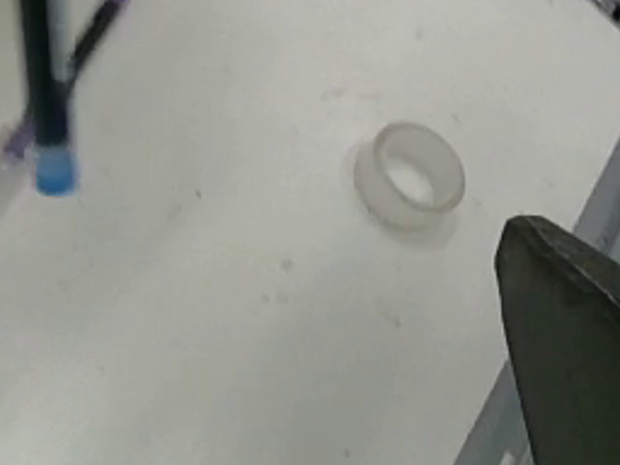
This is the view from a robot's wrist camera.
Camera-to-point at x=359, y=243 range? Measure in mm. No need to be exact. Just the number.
436
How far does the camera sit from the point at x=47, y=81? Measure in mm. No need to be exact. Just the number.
179
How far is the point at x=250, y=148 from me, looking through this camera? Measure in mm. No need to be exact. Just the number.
429
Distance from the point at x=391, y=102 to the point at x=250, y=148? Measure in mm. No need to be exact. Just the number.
94
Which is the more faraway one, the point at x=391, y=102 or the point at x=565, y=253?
point at x=391, y=102
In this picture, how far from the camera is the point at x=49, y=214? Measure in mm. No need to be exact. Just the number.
367
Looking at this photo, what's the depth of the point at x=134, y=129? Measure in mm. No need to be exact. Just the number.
403
